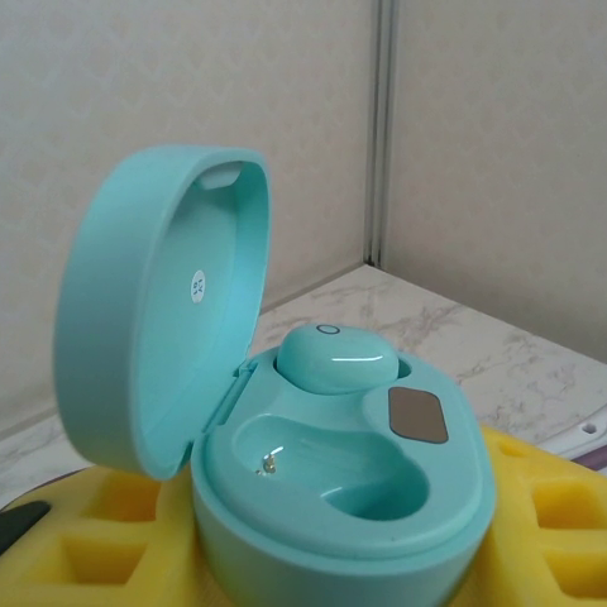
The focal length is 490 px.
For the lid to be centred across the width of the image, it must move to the right.
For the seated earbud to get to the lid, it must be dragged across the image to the left.
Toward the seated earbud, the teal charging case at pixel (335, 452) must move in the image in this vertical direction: up.
